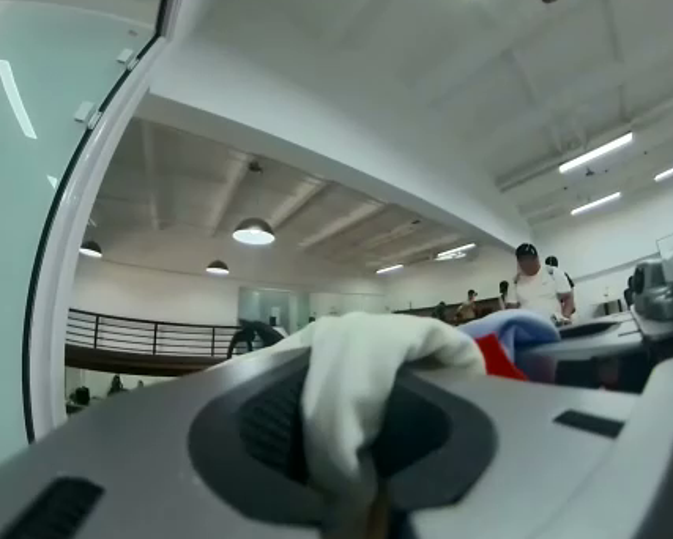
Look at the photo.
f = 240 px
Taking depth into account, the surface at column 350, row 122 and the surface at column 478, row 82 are 206.1 cm apart.
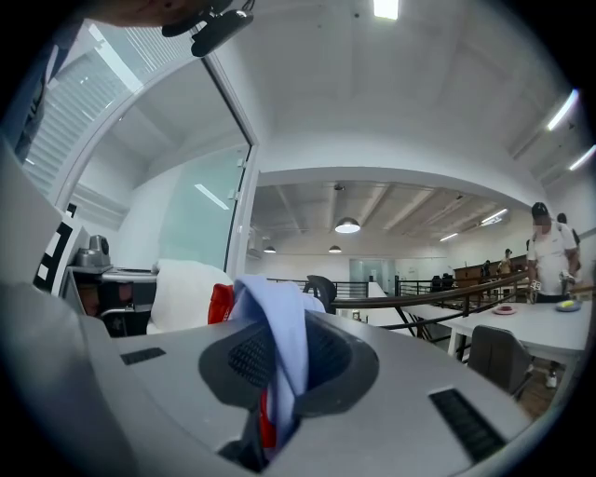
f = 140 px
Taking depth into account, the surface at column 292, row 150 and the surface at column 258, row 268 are 607.6 cm apart.
